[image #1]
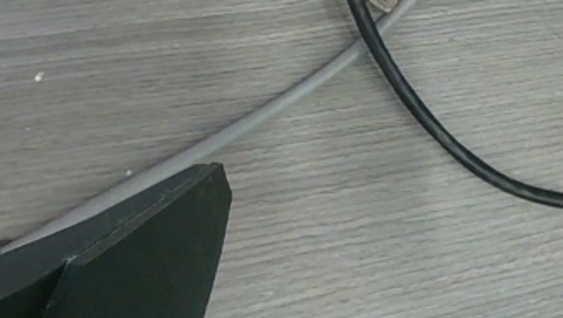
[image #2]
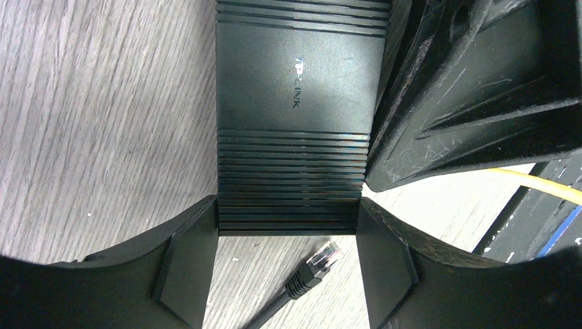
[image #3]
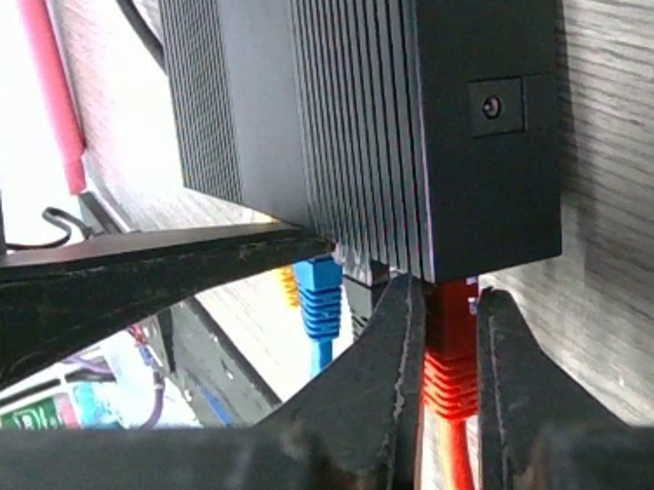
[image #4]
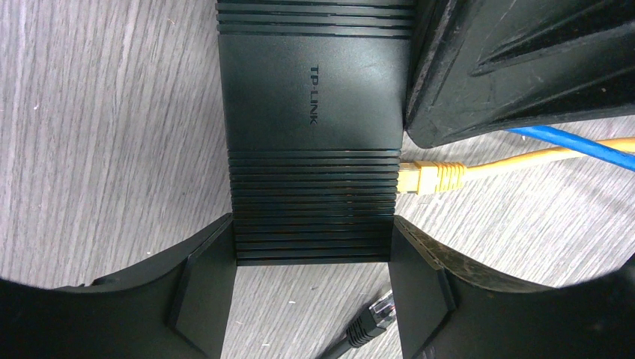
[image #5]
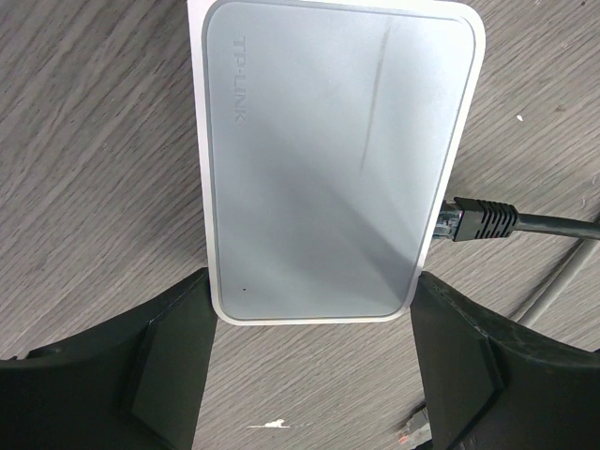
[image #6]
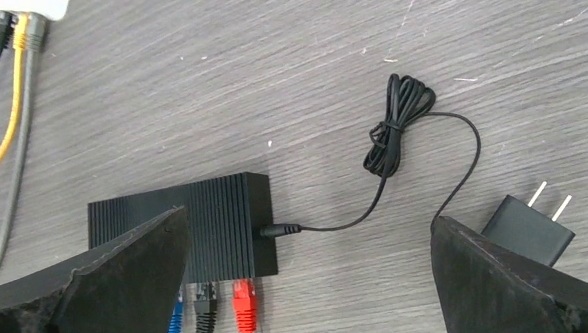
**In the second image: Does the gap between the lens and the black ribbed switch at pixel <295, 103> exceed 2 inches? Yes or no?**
yes

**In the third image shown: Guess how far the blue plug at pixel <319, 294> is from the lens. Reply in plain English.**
The estimated depth of the blue plug at pixel <319, 294> from the camera is 7.7 inches.

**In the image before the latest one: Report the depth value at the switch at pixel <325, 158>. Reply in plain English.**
The depth of the switch at pixel <325, 158> is 4.4 inches.

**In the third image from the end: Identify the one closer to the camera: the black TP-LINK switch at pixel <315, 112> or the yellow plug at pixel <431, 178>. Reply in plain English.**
Of the yellow plug at pixel <431, 178> and the black TP-LINK switch at pixel <315, 112>, the one nearer the lens is the black TP-LINK switch.

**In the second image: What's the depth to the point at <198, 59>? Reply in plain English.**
Relative to the camera, the point at <198, 59> sits at a depth of 5.2 inches.

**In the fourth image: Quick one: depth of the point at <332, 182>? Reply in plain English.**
The point at <332, 182> has a depth from the camera of 4.8 inches.

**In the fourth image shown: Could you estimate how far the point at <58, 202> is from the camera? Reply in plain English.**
The point at <58, 202> has a depth from the camera of 5.7 inches.

